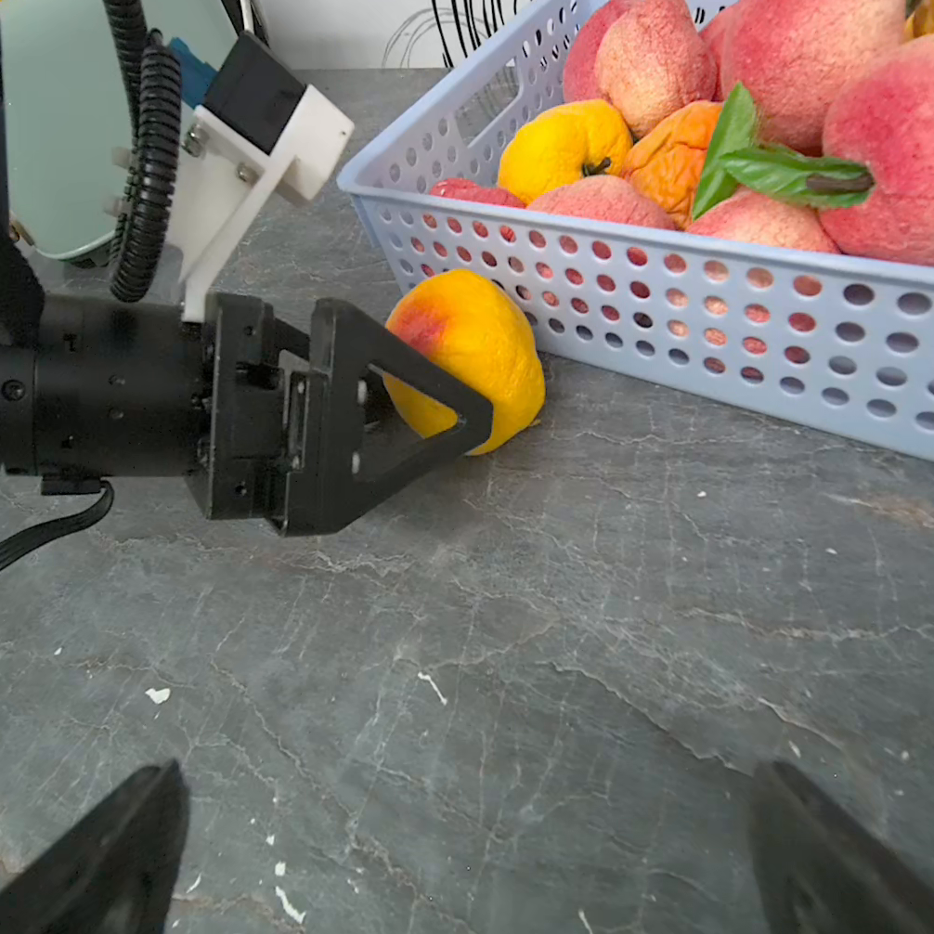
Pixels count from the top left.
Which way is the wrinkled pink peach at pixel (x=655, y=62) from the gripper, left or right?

Right.

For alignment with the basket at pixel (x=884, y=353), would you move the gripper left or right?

Right.

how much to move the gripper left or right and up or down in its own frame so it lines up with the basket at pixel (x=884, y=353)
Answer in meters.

0.135m to the right / 0.020m up.

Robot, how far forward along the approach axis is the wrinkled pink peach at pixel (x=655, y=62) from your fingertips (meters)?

Approx. 0.294m.

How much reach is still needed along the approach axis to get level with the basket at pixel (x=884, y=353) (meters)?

Approx. 0.132m.

